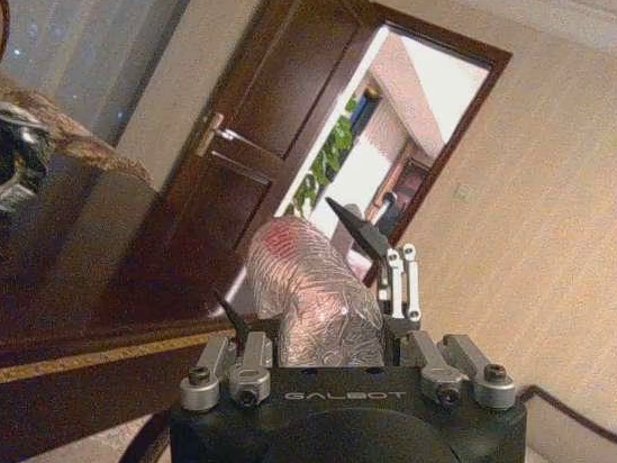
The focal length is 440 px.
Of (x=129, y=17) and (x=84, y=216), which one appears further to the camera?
(x=129, y=17)

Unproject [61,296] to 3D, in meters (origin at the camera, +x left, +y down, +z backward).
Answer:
(0.224, 0.058, -0.399)

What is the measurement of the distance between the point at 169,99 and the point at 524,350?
7.545 feet

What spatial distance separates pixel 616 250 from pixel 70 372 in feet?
8.05

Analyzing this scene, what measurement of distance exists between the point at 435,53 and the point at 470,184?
0.88 meters

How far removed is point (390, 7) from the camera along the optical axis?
276.3 centimetres

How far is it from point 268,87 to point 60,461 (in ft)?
6.33

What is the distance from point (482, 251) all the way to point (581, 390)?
0.81 metres

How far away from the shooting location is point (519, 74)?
7.886ft

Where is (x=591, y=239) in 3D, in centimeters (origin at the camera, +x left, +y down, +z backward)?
(-140.8, 4.2, -218.8)

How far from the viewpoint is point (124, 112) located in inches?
118.47

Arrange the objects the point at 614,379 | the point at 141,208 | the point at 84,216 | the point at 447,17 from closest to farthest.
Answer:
the point at 84,216 < the point at 141,208 < the point at 614,379 < the point at 447,17

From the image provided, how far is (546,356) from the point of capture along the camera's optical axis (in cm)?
221.0

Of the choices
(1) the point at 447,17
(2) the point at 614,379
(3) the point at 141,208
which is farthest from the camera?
(1) the point at 447,17

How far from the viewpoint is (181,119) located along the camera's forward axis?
2.37 m

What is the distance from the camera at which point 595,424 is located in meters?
2.11

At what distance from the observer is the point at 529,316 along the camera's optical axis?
225.8 cm

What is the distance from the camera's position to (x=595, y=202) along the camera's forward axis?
7.209 ft

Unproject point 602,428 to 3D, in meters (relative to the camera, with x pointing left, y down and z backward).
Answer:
(-1.400, 0.939, -2.098)

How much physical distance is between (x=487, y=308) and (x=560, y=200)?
26.34 inches

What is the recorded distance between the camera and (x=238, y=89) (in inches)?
90.36

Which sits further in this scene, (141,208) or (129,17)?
(129,17)

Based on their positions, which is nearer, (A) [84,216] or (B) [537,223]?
(A) [84,216]
